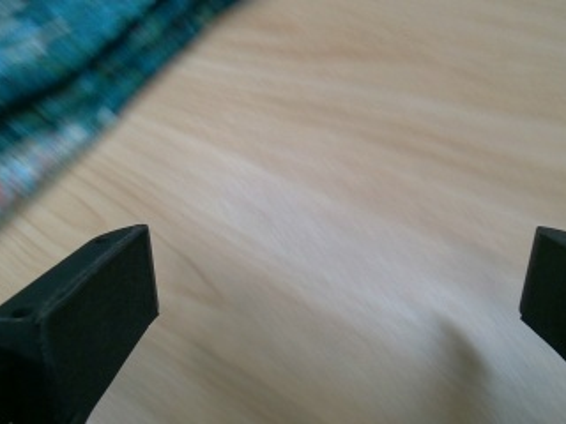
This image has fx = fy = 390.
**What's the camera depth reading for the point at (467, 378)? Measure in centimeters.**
10.3 cm

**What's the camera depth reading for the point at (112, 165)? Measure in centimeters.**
14.9 cm

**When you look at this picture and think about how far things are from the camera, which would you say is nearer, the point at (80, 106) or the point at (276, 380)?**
the point at (276, 380)

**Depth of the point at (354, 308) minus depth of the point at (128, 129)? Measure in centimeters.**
-4.3 cm

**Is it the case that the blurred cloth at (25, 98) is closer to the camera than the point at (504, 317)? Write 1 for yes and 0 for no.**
0

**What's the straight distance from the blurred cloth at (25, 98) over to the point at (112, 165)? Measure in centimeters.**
5.0 cm

